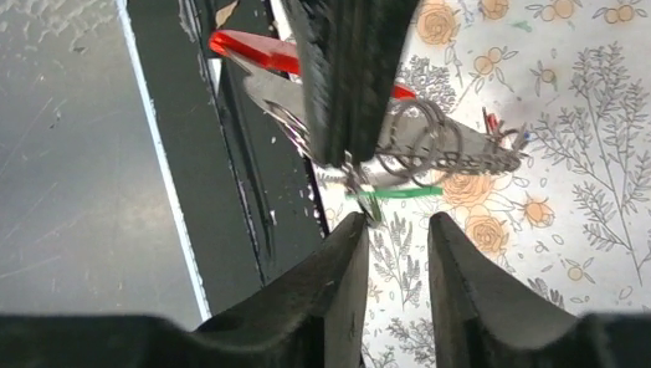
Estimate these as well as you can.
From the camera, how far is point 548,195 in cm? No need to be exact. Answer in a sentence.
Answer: The distance from the camera to point 548,195 is 34 cm.
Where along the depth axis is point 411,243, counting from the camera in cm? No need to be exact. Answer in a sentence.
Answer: Seen from the camera, point 411,243 lies at a depth of 39 cm.
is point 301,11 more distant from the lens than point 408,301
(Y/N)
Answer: N
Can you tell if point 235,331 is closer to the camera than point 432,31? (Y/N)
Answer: Y
